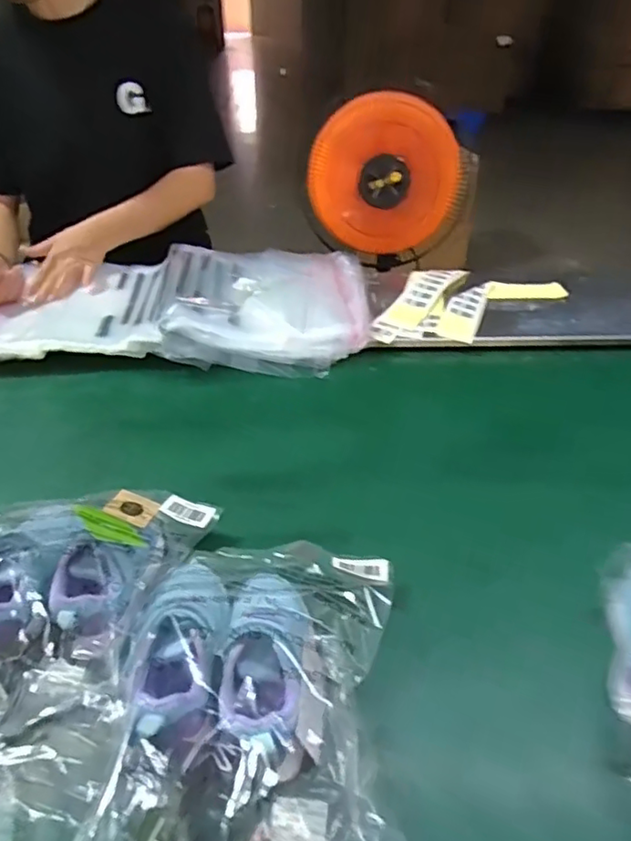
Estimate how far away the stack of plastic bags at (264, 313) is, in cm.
98.4
